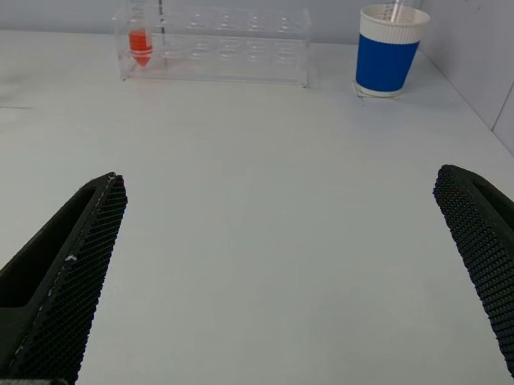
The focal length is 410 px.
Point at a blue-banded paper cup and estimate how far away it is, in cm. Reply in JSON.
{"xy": [389, 38], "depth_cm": 45.2}
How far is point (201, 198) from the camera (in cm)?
33.9
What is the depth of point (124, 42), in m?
0.517
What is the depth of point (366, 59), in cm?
48.3
